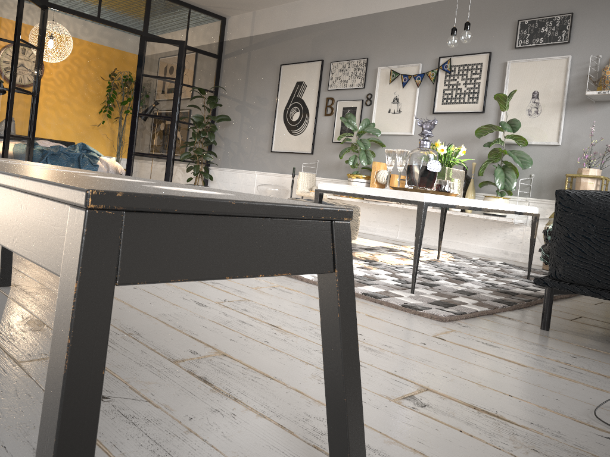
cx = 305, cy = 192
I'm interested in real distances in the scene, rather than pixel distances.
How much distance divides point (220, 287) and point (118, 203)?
182 cm

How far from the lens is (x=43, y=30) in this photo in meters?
6.49

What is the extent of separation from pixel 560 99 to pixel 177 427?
4.69 meters

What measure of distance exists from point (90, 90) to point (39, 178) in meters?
9.94

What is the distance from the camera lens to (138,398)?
1.10m

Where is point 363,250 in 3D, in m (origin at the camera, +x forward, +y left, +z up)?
(4.14, -0.46, -0.45)

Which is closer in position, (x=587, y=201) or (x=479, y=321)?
(x=587, y=201)

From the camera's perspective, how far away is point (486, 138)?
5211 mm

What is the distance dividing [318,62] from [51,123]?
521 centimetres

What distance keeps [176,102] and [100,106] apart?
309 centimetres

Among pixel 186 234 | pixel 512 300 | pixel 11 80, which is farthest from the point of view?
pixel 11 80

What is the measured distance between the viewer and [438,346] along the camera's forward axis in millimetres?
1752

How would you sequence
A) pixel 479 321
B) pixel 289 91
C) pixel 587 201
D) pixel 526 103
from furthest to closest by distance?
pixel 289 91 → pixel 526 103 → pixel 479 321 → pixel 587 201

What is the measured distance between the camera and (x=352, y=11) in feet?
21.5

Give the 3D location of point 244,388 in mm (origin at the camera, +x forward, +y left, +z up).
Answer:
(1215, 139, -453)

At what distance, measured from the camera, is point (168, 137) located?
24.6 ft

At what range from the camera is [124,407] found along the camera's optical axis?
3.44 feet

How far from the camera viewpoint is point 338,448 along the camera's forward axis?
74cm

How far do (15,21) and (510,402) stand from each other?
271 inches

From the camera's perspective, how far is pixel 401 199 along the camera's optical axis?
263cm

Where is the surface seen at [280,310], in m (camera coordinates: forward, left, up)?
(1.99, 0.09, -0.45)

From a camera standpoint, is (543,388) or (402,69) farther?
(402,69)

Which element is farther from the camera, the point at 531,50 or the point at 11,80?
the point at 11,80
